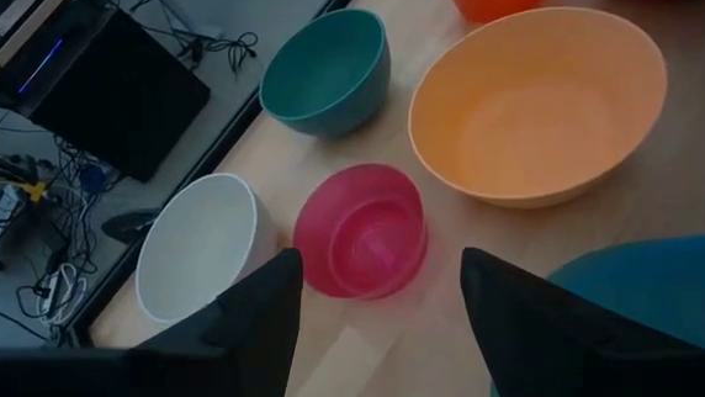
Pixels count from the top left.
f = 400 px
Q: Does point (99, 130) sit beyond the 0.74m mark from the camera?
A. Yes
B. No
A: A
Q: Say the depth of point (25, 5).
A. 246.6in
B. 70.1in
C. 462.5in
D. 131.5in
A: B
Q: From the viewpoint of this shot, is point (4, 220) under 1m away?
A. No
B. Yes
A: A
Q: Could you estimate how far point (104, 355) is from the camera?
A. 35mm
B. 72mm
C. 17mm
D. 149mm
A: A
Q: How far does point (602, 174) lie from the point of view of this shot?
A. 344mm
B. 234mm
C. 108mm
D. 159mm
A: B
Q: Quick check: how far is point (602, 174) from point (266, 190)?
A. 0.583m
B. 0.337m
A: B
